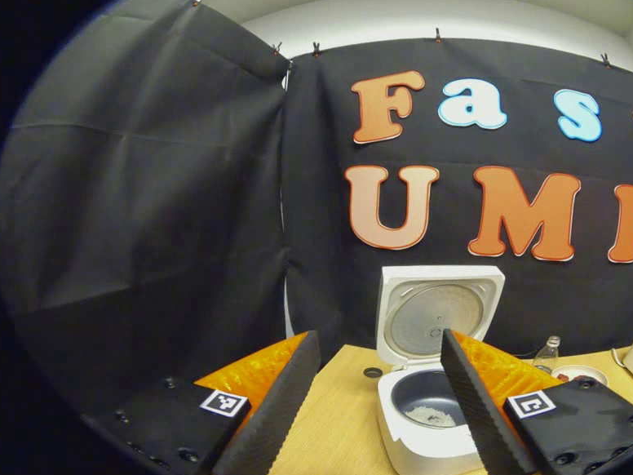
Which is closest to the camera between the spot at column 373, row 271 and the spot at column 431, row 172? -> the spot at column 431, row 172
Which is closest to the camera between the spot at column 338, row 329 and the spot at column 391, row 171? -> the spot at column 391, row 171
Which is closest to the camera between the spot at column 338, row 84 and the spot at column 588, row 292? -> the spot at column 588, row 292
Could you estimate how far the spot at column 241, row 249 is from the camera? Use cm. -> approx. 88.8 centimetres
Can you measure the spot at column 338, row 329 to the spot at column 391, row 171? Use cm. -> approx. 75.4 centimetres
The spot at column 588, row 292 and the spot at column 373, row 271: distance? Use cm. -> approx. 79.3 centimetres
